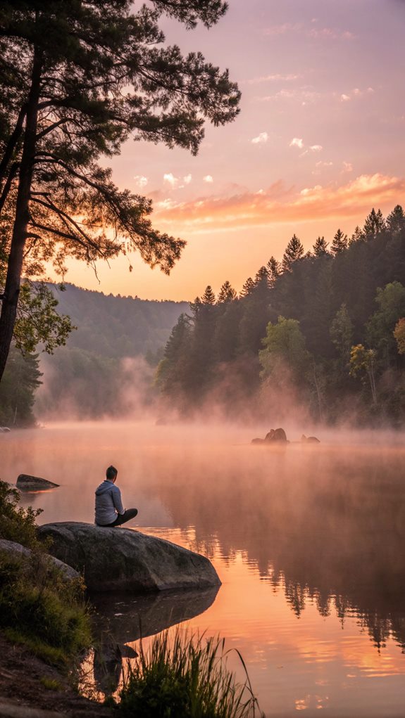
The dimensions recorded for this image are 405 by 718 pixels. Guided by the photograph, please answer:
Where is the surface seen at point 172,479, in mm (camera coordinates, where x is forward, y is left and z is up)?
(37250, 1669, -6637)

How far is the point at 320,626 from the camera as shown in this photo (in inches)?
475

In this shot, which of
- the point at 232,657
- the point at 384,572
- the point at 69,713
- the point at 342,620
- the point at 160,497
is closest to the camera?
the point at 69,713

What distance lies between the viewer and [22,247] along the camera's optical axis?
50.6ft

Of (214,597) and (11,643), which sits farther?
(214,597)

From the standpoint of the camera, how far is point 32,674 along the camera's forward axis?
7.68 meters

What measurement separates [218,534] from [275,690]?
11925 millimetres

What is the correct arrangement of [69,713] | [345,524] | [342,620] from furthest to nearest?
[345,524] > [342,620] > [69,713]

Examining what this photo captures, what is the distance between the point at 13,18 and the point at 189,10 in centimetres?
457

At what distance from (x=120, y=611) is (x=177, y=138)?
11202mm

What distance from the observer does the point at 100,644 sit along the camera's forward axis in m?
10.1

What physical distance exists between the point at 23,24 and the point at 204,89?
17.5 feet

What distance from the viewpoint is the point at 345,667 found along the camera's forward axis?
395 inches

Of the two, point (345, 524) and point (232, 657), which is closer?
point (232, 657)

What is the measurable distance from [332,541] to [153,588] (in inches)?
282

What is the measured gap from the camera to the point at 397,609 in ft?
42.6

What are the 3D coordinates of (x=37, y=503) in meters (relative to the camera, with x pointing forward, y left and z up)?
(26.97, 6.58, -5.76)

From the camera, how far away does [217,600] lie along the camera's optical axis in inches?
545

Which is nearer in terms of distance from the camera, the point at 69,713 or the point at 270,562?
the point at 69,713

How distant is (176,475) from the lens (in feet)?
129

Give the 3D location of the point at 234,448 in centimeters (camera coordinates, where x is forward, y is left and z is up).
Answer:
(6688, -314, -885)

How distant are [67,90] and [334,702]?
1352 cm

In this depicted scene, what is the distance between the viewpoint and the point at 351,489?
31641 mm
